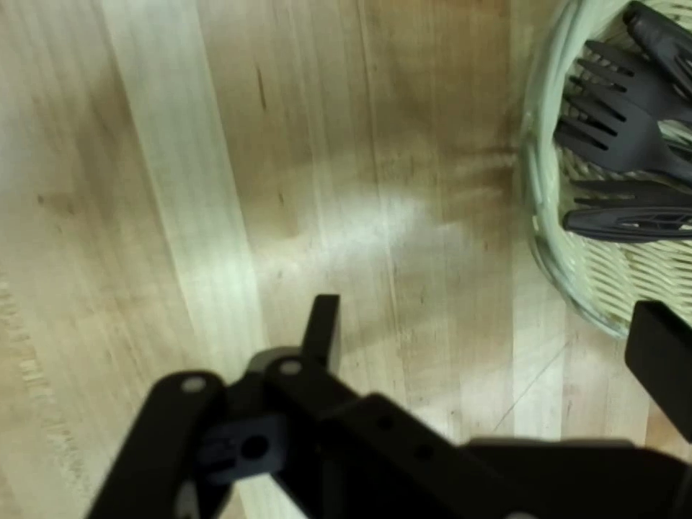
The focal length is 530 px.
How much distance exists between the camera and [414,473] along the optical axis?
0.255 ft

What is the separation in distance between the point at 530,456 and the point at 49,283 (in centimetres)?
16.9

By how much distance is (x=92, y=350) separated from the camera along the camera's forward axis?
0.201 meters

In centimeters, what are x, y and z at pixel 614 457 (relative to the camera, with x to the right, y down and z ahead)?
(4.7, 3.5, 8.8)

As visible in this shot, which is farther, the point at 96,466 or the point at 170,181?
the point at 96,466

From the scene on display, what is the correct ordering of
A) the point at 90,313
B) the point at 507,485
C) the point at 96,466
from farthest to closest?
the point at 96,466 > the point at 90,313 > the point at 507,485

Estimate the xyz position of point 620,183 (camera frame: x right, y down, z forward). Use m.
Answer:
(0.106, -0.029, 0.195)

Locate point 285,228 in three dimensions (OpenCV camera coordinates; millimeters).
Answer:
(-22, -12, 198)

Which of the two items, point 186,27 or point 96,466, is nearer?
point 186,27

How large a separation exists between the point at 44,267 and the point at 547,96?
170 millimetres

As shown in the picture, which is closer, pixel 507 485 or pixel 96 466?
pixel 507 485

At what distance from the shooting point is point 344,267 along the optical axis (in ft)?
0.680

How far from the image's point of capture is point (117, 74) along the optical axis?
0.171m

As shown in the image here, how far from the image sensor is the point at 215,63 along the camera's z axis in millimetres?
175

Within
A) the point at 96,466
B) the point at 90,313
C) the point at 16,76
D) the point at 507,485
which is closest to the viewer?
the point at 507,485

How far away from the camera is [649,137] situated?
0.190 m

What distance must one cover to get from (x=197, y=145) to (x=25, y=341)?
93 mm

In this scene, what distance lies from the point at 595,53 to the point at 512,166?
49 millimetres

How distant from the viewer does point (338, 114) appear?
0.612 ft

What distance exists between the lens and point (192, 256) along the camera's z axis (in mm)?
196

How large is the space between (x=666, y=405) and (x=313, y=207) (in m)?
0.129

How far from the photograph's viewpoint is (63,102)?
0.564ft

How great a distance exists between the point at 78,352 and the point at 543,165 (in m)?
0.173
